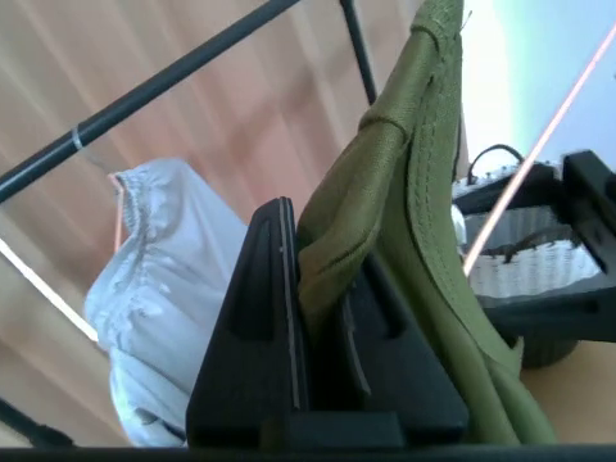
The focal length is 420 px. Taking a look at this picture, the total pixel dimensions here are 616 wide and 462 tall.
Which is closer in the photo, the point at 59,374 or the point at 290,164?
the point at 59,374

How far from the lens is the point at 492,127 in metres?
1.553

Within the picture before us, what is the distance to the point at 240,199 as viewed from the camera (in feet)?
3.029

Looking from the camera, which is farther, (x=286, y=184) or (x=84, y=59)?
(x=286, y=184)

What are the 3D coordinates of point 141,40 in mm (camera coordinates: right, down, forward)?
(-289, -332, 698)

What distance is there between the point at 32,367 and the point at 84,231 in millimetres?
260

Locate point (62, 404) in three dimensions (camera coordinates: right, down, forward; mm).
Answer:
(-470, 334, 752)

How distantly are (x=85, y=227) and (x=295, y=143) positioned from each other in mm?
506

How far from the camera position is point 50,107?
2.056 ft

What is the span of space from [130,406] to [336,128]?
840 mm

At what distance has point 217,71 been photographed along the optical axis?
80.4 centimetres

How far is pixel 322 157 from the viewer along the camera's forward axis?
42.01 inches

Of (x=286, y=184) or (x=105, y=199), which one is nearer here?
(x=105, y=199)

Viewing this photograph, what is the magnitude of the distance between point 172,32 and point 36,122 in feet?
0.935

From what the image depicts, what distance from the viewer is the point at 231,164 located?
0.879 metres

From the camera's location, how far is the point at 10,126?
58.8cm

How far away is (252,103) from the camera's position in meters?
0.874

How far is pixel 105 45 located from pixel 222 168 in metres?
0.312

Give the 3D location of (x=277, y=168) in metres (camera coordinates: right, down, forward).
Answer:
(-0.073, -0.146, 0.972)

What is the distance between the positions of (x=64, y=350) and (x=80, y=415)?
0.506 ft

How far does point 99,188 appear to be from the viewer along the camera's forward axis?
70.1 cm
